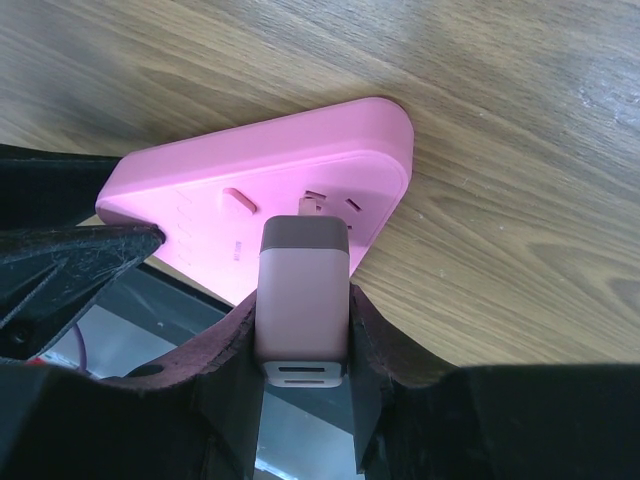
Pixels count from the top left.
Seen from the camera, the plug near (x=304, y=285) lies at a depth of 111 mm.
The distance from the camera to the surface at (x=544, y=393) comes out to 32 mm.
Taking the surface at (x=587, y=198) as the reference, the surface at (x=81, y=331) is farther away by 411 mm.
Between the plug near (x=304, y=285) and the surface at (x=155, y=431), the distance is 62 mm.
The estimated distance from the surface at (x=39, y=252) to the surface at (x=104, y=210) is 31 mm.
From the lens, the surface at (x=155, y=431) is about 53 mm away.
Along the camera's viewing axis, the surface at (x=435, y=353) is 254 mm out.
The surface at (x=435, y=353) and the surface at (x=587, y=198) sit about 145 mm from each other.
